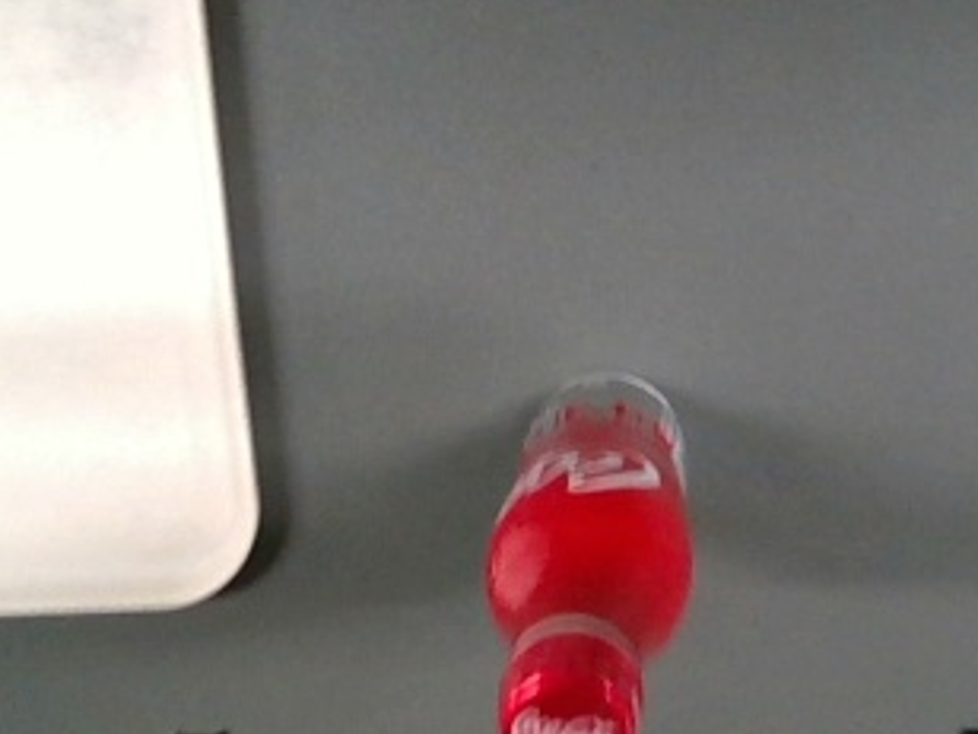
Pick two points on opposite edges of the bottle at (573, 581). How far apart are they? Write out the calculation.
True size ≈ 4.8 cm
Edge pixels: (490, 581), (690, 581)
Size in the image = 690 − 490 = 200 px
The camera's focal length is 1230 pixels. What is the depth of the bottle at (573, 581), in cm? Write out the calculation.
Distance = focal length × true size ÷ size in the image = 1230 × 4.8 ÷ 200 = 29.5 cm
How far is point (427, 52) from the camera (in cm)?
38.5
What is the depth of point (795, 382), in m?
0.408
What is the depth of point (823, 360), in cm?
40.7
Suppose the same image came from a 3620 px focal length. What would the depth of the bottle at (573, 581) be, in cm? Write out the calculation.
Distance = focal length × true size ÷ size in the image = 3620 × 4.8 ÷ 200 = 86.9 cm
